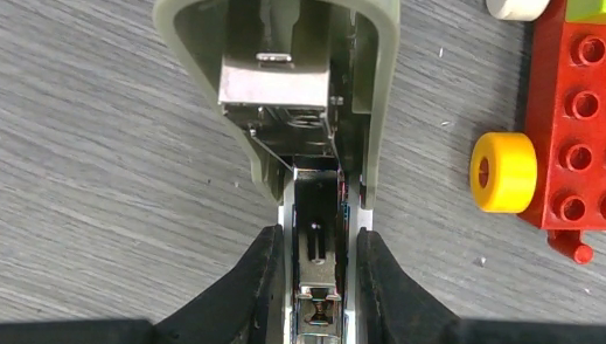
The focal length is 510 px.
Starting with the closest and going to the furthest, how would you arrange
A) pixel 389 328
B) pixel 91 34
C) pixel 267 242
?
pixel 389 328 < pixel 267 242 < pixel 91 34

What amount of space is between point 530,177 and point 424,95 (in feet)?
0.152

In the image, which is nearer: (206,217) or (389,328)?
(389,328)

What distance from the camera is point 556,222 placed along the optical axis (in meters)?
0.156

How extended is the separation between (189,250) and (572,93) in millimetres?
138

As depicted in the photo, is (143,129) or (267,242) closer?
(267,242)

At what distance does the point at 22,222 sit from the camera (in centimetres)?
18.3

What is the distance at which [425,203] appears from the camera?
0.184 meters

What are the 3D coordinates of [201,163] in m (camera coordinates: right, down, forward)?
(-0.036, -0.003, 0.180)

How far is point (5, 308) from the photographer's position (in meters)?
0.187

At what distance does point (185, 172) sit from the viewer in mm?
181

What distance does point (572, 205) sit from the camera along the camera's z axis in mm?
155

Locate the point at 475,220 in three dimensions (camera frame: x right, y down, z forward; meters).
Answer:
(0.065, 0.018, 0.185)

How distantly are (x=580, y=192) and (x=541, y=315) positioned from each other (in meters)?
0.062

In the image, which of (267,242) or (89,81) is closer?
(267,242)

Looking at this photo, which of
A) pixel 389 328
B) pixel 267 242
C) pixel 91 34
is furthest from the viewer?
pixel 91 34

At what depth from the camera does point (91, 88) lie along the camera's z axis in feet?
0.577

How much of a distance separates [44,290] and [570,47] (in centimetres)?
19.6

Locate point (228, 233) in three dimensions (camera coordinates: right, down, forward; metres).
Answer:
(-0.027, 0.022, 0.184)

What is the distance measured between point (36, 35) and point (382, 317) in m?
0.153

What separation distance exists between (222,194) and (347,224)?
60 millimetres

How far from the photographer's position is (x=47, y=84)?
176mm

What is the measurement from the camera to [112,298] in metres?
0.187
